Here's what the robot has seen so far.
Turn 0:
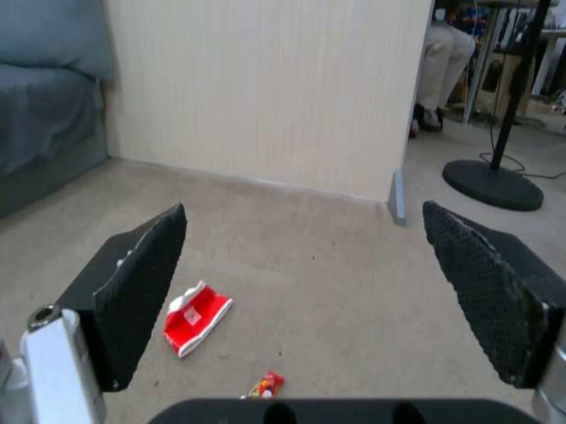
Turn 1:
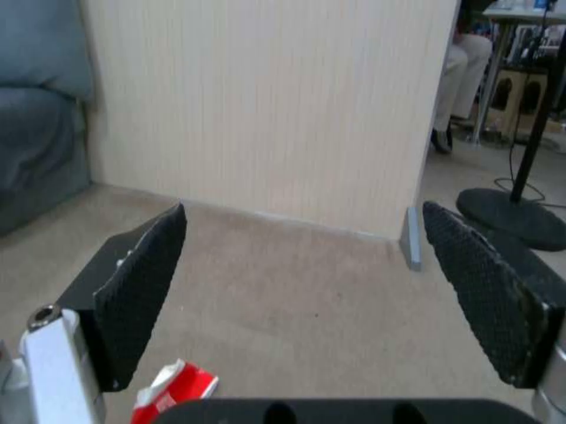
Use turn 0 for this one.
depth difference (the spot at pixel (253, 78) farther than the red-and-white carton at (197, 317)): 0.45 metres.
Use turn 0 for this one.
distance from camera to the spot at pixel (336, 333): 0.65 metres.
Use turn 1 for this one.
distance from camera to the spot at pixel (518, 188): 1.21 metres.
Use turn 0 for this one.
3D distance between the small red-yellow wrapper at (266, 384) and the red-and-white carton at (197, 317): 0.19 metres.
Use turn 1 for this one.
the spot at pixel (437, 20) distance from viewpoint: 0.80 metres.
